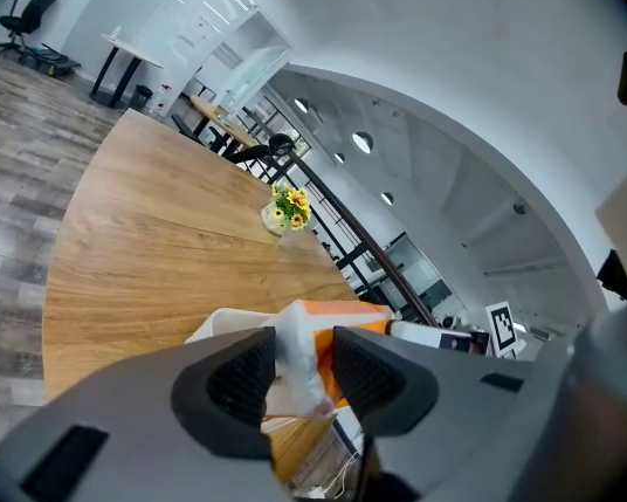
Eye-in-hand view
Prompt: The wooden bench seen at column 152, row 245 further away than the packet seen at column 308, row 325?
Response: Yep.

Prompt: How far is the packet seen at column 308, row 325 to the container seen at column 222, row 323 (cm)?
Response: 11.3 cm.

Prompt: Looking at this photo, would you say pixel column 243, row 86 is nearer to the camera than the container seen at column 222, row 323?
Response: Nope.

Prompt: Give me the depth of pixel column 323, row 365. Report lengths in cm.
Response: 9.8 cm.

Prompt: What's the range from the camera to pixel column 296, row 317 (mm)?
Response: 100 mm.

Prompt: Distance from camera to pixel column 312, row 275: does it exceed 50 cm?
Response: Yep.

